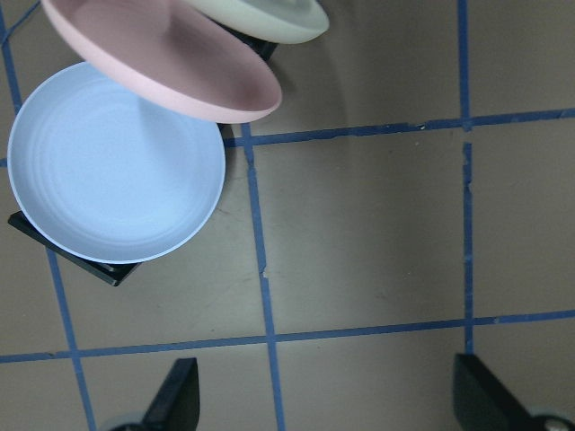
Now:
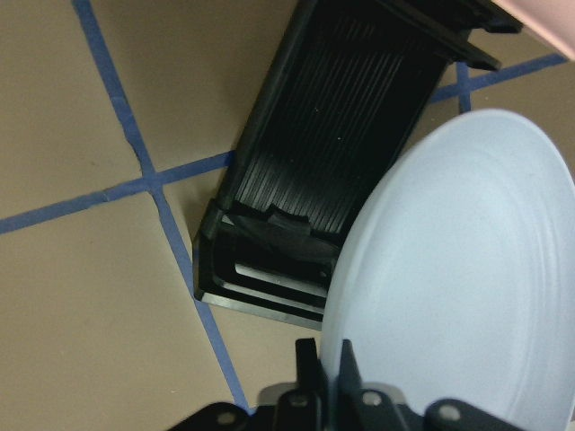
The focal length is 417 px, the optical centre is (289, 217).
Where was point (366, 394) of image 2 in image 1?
on the gripper
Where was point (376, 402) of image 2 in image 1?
on the gripper
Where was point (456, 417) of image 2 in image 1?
on the gripper
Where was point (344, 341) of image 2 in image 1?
on the gripper
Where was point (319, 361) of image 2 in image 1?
on the gripper
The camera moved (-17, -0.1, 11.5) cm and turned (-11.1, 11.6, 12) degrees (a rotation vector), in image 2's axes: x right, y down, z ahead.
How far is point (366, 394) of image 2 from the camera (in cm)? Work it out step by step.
Match in image 1: it moves with the camera, so can't triangulate
Depth by eye: about 11.5 cm
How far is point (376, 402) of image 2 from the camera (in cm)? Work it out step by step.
Match in image 1: it moves with the camera, so can't triangulate
Depth by eye: about 11.1 cm
